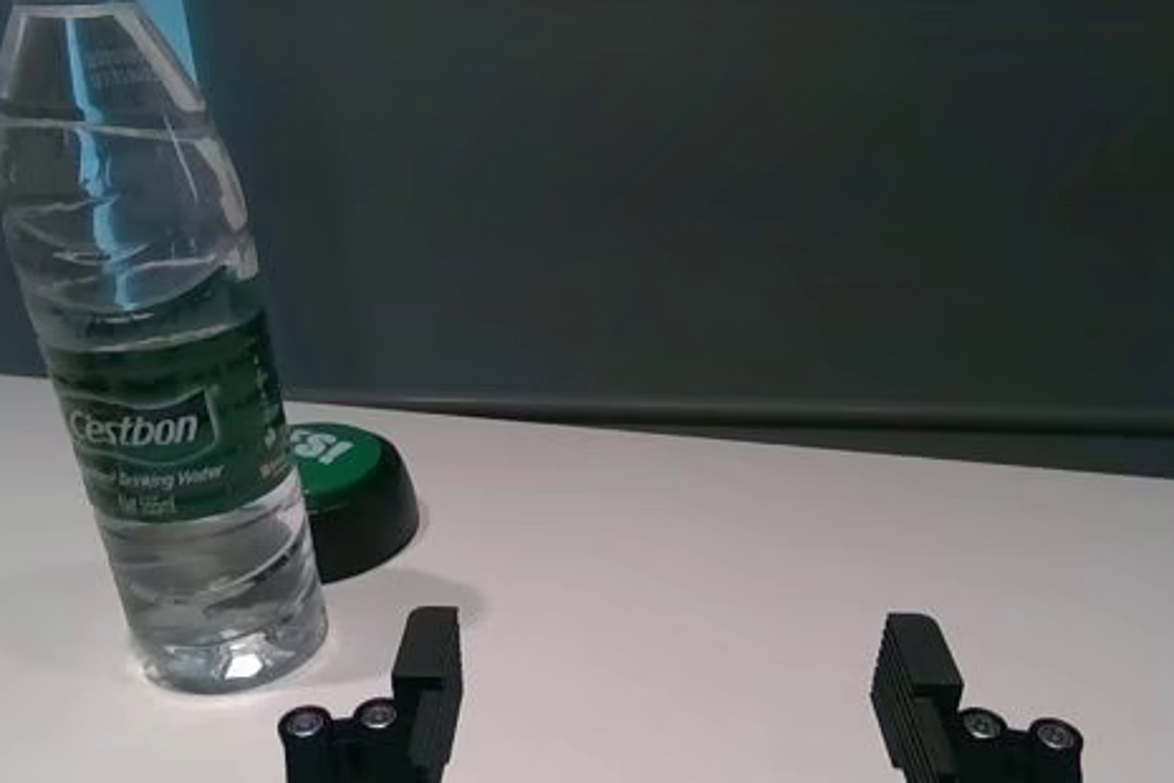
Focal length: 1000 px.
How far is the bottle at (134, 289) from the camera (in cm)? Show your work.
True size ≈ 6.2 cm
Edge pixels: (29, 318), (255, 256)
Size in pixels = √((255 − 29)² + (318 − 256)²) = 234 px
Depth = focal length × true size ÷ size in pixels = 1000 × 6.2 ÷ 234 = 26.5 cm
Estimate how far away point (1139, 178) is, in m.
0.71
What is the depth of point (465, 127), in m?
0.79
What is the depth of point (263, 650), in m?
0.32
